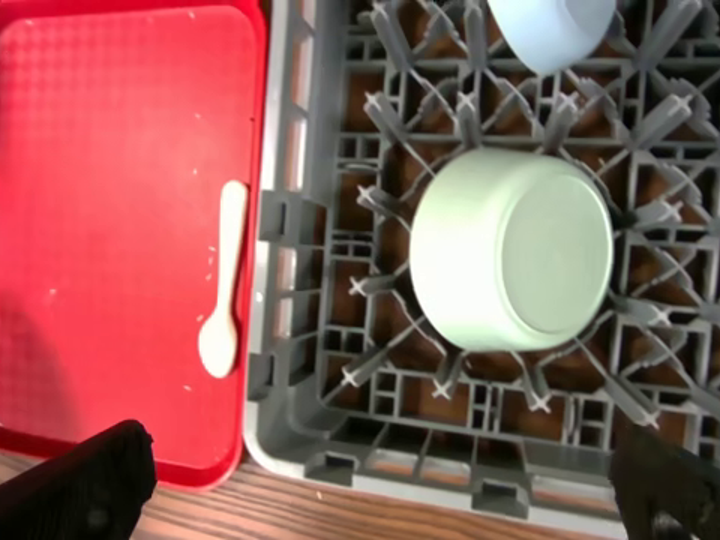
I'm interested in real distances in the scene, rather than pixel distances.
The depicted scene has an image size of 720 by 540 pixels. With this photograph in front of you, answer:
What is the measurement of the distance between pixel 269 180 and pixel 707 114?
27.1 cm

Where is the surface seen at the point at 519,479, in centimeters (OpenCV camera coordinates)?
(9.3, 12.2, 27.8)

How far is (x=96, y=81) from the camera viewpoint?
17.07 inches

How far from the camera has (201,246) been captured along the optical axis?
40.8cm

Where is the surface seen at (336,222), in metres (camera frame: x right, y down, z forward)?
(-0.017, -0.035, 0.366)

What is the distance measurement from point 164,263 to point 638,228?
1.178ft

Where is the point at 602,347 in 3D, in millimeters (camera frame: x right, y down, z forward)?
(163, 52, 319)

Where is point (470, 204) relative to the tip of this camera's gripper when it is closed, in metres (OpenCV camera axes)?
(0.049, -0.066, 0.138)

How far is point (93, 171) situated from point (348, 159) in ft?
0.79

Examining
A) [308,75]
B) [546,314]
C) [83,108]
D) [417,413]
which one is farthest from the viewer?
[83,108]

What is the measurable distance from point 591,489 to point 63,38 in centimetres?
54.5

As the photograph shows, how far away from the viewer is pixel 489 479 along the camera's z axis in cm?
27.5

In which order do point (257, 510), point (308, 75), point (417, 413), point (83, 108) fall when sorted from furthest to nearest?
point (83, 108) > point (257, 510) > point (417, 413) > point (308, 75)

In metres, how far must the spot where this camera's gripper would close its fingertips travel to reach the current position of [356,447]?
0.23

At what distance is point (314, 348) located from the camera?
1.187 ft

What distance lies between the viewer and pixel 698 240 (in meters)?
0.30

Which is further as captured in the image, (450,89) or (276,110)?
(450,89)

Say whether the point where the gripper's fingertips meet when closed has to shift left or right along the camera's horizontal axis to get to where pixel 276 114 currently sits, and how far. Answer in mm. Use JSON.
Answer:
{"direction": "left", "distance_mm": 52}

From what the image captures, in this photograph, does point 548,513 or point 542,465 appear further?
point 542,465

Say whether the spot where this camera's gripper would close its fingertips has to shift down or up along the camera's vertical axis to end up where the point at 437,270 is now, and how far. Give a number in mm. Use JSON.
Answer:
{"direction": "up", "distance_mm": 34}

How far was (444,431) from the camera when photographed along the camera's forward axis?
34.1cm

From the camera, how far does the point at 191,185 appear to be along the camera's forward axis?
409mm

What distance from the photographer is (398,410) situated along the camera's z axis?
0.35 metres

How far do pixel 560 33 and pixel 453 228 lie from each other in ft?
0.33

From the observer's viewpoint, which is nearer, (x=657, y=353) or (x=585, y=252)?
(x=585, y=252)

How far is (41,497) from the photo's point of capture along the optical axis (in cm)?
6.7

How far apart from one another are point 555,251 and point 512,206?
37mm
